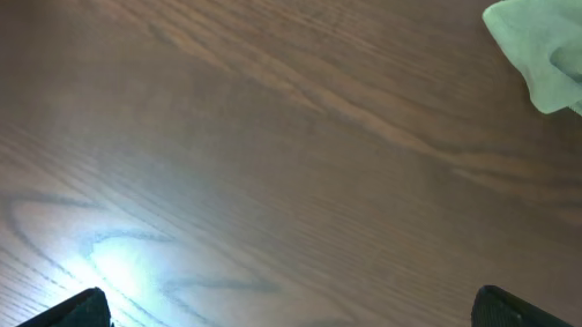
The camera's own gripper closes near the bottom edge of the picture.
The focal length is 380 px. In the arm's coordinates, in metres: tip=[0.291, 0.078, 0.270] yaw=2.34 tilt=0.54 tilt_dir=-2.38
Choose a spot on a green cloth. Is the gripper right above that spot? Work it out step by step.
Green cloth: pixel (574, 30)
Spot straight below the gripper: (285, 245)
Offset right in the picture ≈ 0.281 m
Offset up in the picture ≈ 0.208 m
Picture right, in the arm's axes = (cos(yaw), sin(yaw)) = (cos(2.34), sin(2.34)) = (-0.696, 0.718)
Picture up, in the arm's axes = (-sin(yaw), cos(yaw)) = (-0.718, -0.696)
Move = offset right × picture right + offset up × picture up = 0.281 × (-0.696, 0.718) + 0.208 × (-0.718, -0.696) = (-0.345, 0.057) m
Goal = tip + move = (0.291, 0.078) + (-0.345, 0.057) = (-0.054, 0.135) m
Length of the move = √((-0.345)² + 0.057²) = 0.350 m
Lined up (within 0.02 m)? 0.350 ≥ 0.02, so no
